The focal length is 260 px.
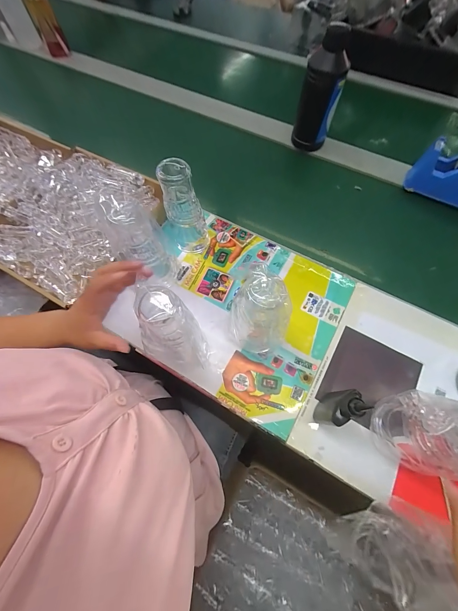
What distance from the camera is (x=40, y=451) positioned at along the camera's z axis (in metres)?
0.205

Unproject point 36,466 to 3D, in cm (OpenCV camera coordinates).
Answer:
(-14.8, 12.4, 19.7)

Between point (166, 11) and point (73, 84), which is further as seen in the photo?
point (166, 11)

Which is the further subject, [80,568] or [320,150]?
[320,150]

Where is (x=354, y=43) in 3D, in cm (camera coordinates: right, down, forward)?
(36.7, -76.5, 74.9)

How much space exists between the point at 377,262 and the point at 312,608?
96.2cm

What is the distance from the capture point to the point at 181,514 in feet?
0.792

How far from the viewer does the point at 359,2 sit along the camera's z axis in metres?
0.767

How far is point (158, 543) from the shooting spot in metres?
0.205

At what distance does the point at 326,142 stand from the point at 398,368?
0.608m

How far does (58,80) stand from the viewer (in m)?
0.906

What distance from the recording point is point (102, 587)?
0.541 ft

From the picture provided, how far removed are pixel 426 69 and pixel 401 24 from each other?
151mm

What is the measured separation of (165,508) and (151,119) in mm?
1064

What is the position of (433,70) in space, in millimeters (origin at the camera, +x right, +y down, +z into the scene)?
(609, -700, 762)

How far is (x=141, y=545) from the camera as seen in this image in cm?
19.6

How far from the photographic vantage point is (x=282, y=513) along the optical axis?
0.808m

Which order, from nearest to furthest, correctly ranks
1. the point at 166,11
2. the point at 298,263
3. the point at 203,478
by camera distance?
the point at 203,478, the point at 298,263, the point at 166,11

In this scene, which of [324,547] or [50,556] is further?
[324,547]

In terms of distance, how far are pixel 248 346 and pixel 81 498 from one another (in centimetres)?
31.3

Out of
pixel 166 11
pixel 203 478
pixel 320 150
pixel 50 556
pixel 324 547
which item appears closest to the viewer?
pixel 50 556

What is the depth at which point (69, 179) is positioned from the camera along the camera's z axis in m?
0.544

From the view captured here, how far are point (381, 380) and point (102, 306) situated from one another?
1.508 ft
